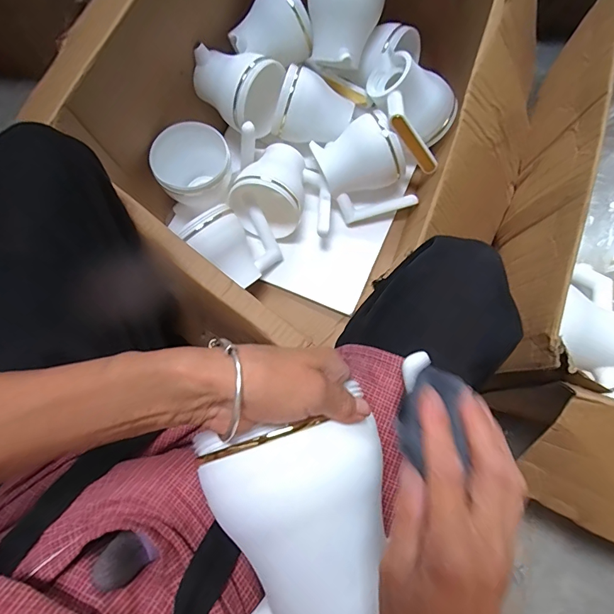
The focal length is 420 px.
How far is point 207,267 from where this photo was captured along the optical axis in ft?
1.605

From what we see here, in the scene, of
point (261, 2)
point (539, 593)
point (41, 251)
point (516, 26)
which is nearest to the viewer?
point (41, 251)

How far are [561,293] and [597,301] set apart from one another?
23.3 centimetres

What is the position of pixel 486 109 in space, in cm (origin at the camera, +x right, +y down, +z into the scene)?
(23.6, -26.0, 55.3)

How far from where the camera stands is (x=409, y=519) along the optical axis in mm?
228

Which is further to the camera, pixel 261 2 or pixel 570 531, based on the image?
pixel 261 2

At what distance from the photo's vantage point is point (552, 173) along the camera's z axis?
0.559 metres

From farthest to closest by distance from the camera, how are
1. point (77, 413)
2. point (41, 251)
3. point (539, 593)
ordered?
point (539, 593) > point (41, 251) > point (77, 413)

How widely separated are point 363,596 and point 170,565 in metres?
0.134

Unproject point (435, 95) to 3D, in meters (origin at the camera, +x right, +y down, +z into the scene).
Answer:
(0.228, -0.374, 0.745)

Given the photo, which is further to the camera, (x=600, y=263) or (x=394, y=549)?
(x=600, y=263)

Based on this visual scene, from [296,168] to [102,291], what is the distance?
1.480ft

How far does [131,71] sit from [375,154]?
413mm

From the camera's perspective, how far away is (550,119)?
0.630 m

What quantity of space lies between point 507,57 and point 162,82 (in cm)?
53.4

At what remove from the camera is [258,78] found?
2.466ft

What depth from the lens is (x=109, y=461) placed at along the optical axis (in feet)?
1.159

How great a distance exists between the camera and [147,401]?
8.99 inches

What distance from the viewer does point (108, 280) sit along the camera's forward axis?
0.499 metres

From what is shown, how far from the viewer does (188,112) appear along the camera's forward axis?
2.600 feet

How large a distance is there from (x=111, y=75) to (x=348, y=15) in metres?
0.429

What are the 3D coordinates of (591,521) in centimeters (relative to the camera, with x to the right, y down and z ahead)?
(34.3, 25.9, 50.8)

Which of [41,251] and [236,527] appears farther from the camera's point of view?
[41,251]
